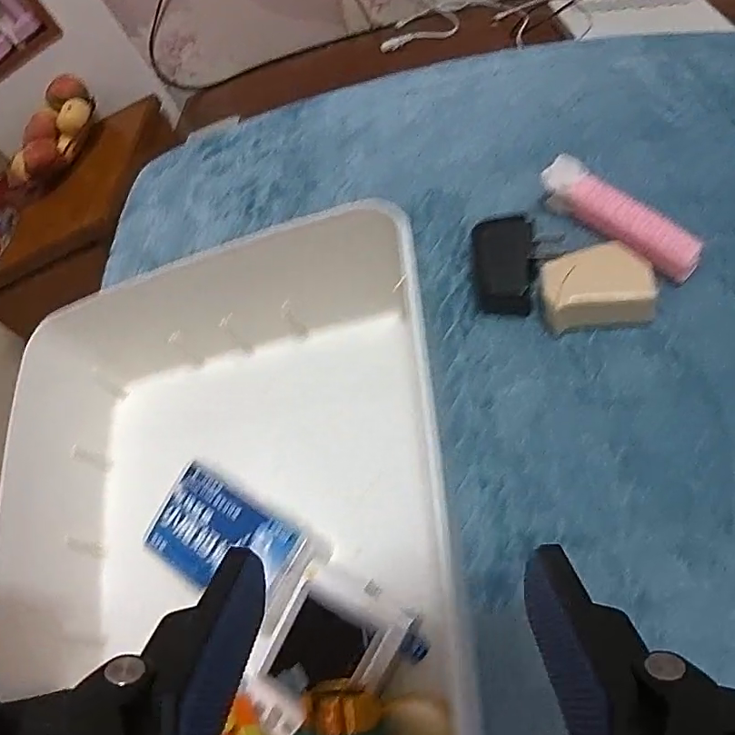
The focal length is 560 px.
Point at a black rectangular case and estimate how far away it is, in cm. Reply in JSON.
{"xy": [501, 266], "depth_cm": 29.6}
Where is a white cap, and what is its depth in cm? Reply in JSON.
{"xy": [564, 175], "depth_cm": 30.5}
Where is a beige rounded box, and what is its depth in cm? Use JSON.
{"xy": [598, 290], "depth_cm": 27.3}
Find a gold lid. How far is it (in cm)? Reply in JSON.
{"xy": [342, 707], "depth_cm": 20.0}
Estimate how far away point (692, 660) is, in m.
0.214
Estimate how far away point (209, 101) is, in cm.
109.7
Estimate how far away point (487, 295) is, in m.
0.297
